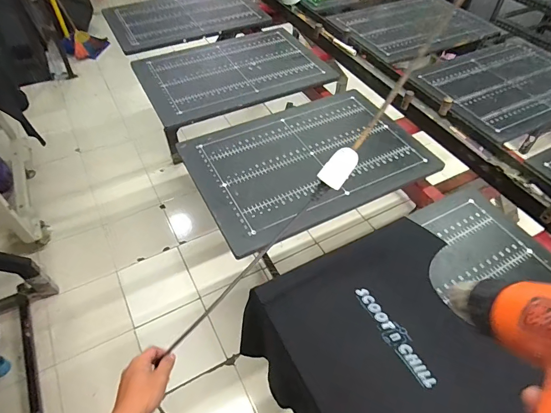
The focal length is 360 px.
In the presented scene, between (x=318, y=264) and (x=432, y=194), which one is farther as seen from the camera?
(x=432, y=194)

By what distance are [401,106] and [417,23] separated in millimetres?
705

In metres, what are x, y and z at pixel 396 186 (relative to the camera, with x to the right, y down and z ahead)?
(0.315, -0.052, 0.939)

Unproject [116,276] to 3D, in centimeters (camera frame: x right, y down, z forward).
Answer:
(-76.2, 33.8, 172.7)

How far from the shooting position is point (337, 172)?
590 mm

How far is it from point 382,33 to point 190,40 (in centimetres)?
77.5

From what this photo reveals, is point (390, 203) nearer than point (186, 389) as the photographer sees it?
No

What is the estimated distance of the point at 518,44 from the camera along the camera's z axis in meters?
1.467

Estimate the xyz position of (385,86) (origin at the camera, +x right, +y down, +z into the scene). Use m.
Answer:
(0.371, -0.406, 1.213)

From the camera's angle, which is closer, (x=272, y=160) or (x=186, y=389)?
(x=272, y=160)

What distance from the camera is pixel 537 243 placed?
83.7cm

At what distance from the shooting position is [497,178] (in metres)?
0.906

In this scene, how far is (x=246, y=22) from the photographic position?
1.562 metres

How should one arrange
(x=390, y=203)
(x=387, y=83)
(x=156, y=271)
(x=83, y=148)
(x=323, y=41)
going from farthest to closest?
(x=83, y=148)
(x=390, y=203)
(x=156, y=271)
(x=323, y=41)
(x=387, y=83)

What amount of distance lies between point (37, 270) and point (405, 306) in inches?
59.72

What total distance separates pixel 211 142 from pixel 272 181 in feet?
0.744

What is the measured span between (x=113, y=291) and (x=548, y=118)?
6.056ft

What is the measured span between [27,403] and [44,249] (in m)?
0.764

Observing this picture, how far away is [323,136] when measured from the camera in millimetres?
1016

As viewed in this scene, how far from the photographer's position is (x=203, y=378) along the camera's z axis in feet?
4.786

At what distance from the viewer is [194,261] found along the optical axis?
1723 millimetres

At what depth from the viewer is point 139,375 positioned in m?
0.536

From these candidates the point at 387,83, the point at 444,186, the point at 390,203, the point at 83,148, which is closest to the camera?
the point at 444,186
